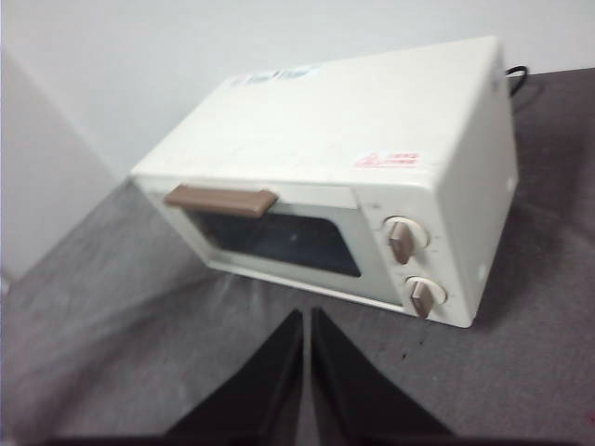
Is point [248, 282] at less than 30cm from the camera? Write 1 for yes and 0 for no.
Answer: 0
Is point [457, 79] at less than 20cm from the camera? Write 1 for yes and 0 for no.
Answer: 0
Is point [457, 49] at less than 74cm from the camera? Write 1 for yes and 0 for no.
Answer: 1
Is point [493, 56] at less than 23cm from the camera? Write 1 for yes and 0 for no.
Answer: 0
Is point [222, 79] at less than 120cm from the camera? Write 1 for yes and 0 for no.
Answer: 1
Is point [454, 140] at less than 20cm from the camera? Write 1 for yes and 0 for no.
Answer: 0
Find the depth of point [296, 157].
Answer: 36.9cm
